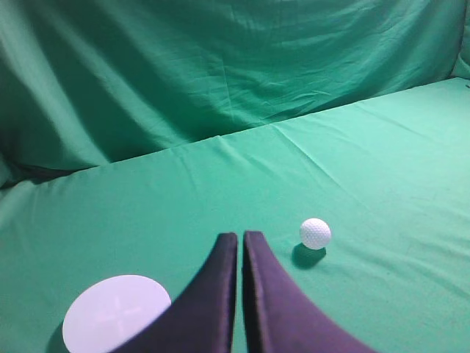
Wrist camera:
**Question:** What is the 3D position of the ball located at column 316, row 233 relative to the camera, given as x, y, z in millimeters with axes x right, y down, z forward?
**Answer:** (103, 88, 460)

